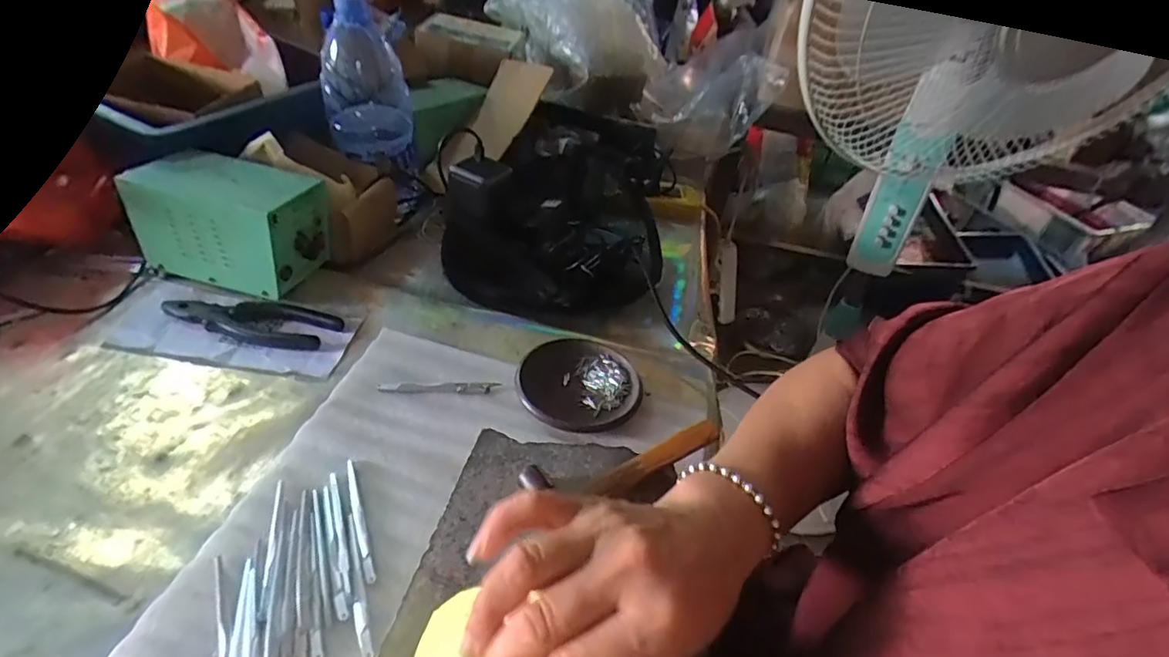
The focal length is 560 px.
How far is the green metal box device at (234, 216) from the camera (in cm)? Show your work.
Opposite edges: (117, 193), (329, 246)
Actual span across the line of sight ≈ 22.4 cm
Span in pixels = √((329 − 117)² + (246 − 193)²) = 219 px
Distance from the camera = focal length × actual span / span in pixels = 560 × 22.4 / 219 = 57.3 cm
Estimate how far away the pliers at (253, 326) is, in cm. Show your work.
Opposite edges: (161, 305), (343, 331)
Actual span across the line of sight ≈ 17.8 cm
Span in pixels = √((343 − 161)² + (331 − 305)²) = 184 px
Distance from the camera = focal length × actual span / span in pixels = 560 × 17.8 / 184 = 54.2 cm
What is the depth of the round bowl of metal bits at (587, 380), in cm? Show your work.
Opposite edges: (517, 387), (643, 387)
Actual span across the line of sight ≈ 11.6 cm
Span in pixels = 643 − 517 = 126 px
Distance from the camera = focal length × actual span / span in pixels = 560 × 11.6 / 126 = 51.6 cm
